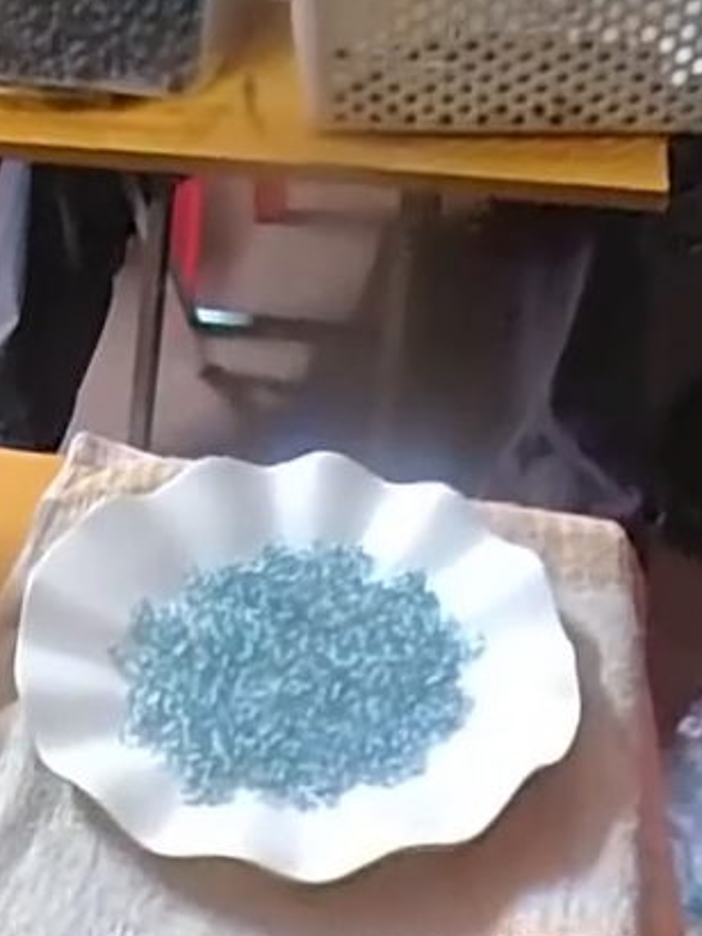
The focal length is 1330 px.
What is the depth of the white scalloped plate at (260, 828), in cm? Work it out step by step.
Edge pixels: (14, 676), (579, 676)
Real size: about 20.1 cm
Size in the image = 579 - 14 = 565 px
Depth = focal length * real size / size in the image = 1330 * 20.1 / 565 = 47.3 cm
